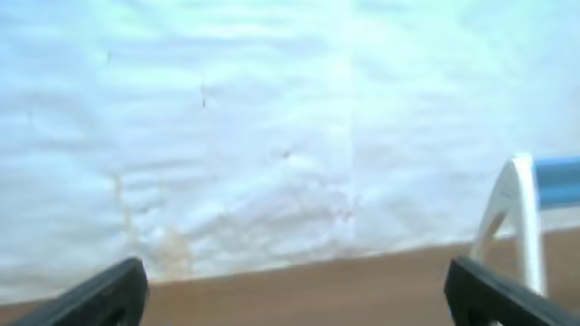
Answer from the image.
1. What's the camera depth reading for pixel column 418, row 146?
710 millimeters.
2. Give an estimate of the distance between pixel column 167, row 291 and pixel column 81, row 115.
378 millimeters.
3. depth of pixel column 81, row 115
570 millimeters.
